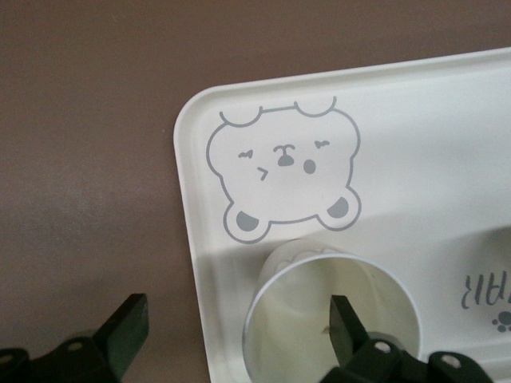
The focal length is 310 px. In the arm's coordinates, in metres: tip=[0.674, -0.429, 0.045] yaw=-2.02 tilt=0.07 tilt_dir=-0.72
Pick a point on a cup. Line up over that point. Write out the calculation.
Cup: at (288, 347)
Spot straight below the gripper: (241, 284)
Gap right in the image ≈ 0.029 m
Gap up in the image ≈ -0.033 m
Image right, in the arm's axes = (cos(yaw), sin(yaw)) = (cos(-2.02), sin(-2.02)) = (-0.434, -0.901)
Image up, in the arm's axes = (-sin(yaw), cos(yaw)) = (0.901, -0.434)
Move = gap right * image right + gap up * image up = 0.029 * (-0.434, -0.901) + (-0.033) * (0.901, -0.434) = (-0.042, -0.012) m
New position = tip + move = (0.674, -0.429) + (-0.042, -0.012) = (0.632, -0.441) m
Distance to move = sqrt((-0.042)^2 + (-0.012)^2) = 0.044 m
Lined up to begin with (within 0.02 m)? 0.044 >= 0.02, so no
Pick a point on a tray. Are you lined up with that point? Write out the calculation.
Tray: at (380, 163)
Spot straight below the gripper: (241, 284)
Gap right in the image ≈ 0.096 m
Gap up in the image ≈ 0.081 m
Image right, in the arm's axes = (cos(yaw), sin(yaw)) = (cos(-2.02), sin(-2.02)) = (-0.434, -0.901)
Image up, in the arm's axes = (-sin(yaw), cos(yaw)) = (0.901, -0.434)
Move = gap right * image right + gap up * image up = 0.096 * (-0.434, -0.901) + 0.081 * (0.901, -0.434) = (0.031, -0.122) m
New position = tip + move = (0.674, -0.429) + (0.031, -0.122) = (0.705, -0.551) m
Distance to move = sqrt(0.031^2 + (-0.122)^2) = 0.126 m
Lined up (within 0.02 m)? 0.126 >= 0.02, so no
